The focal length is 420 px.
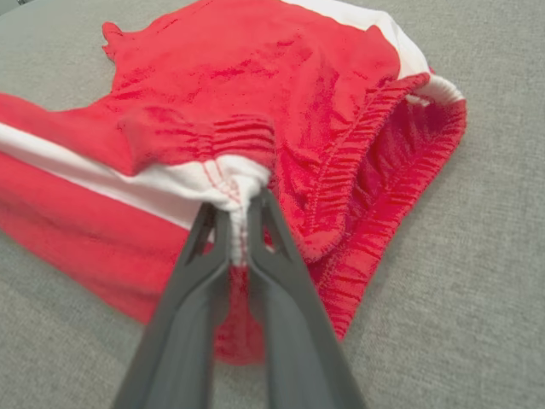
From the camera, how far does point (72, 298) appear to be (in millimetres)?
199

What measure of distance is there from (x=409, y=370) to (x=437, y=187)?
8.1cm

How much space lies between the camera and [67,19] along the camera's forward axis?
1.400 feet

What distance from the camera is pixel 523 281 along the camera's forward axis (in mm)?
165

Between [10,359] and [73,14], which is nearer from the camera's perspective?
[10,359]

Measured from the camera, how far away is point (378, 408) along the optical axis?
14.9 cm

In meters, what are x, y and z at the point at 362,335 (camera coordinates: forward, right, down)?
(0.164, 0.032, 0.048)

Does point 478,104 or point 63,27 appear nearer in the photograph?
point 478,104

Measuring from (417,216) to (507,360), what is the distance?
2.42 inches

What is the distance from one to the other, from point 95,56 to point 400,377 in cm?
34.1

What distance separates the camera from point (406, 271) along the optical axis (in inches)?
6.91

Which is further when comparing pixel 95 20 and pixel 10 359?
pixel 95 20

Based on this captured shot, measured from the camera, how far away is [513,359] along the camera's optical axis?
15.1 cm

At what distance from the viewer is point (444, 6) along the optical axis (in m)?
0.29

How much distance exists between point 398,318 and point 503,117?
0.12m

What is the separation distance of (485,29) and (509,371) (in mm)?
207

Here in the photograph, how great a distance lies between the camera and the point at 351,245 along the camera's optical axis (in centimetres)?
17.2

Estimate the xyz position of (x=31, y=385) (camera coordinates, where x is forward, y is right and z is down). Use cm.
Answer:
(17.7, -10.5, 7.9)

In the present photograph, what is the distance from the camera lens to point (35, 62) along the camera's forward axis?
0.37 metres

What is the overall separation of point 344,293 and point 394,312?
0.02m

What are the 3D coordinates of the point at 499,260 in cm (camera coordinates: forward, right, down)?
(17.1, 8.5, 2.1)
